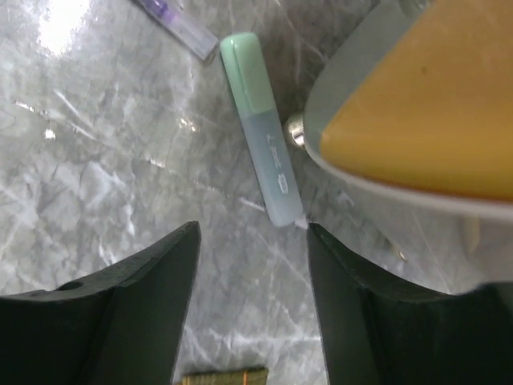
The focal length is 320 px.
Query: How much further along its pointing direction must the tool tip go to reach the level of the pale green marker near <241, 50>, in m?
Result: Counting only the direction the gripper points, the pale green marker near <241, 50> is ahead of the jaw tips by 0.096 metres.
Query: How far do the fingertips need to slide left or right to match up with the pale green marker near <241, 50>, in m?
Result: The sideways correction needed to align the end effector with the pale green marker near <241, 50> is 0.008 metres left.
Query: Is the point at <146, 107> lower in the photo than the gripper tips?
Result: No.
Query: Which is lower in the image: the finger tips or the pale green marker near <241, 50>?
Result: The finger tips are lower in the image.
